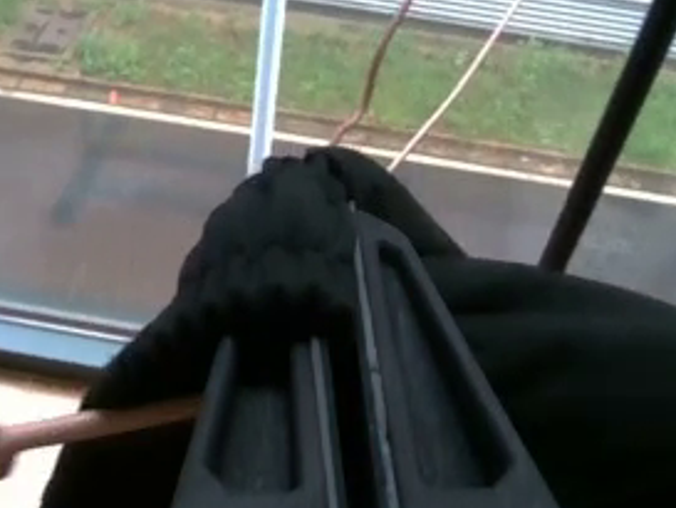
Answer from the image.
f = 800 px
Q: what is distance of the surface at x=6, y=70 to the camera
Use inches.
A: 43.8 inches
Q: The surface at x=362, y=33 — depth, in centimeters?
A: 102.7 centimeters
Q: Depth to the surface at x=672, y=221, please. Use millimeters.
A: 1191 millimeters
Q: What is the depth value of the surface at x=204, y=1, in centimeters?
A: 101.2 centimeters
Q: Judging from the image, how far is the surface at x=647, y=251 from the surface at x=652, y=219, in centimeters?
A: 6.5 centimeters
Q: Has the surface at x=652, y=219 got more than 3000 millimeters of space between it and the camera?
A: no
